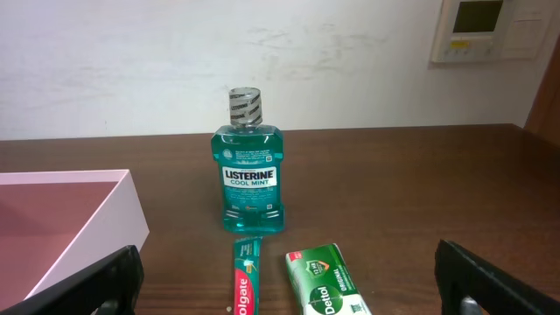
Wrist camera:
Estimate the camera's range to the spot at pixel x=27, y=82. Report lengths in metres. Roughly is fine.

0.56 m

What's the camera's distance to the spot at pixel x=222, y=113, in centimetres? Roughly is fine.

61 cm

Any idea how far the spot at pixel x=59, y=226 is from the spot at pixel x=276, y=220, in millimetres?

267 mm

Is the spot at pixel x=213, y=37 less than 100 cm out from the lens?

yes

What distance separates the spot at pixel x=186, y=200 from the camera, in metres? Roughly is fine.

0.41 m

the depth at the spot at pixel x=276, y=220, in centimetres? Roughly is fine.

34 cm

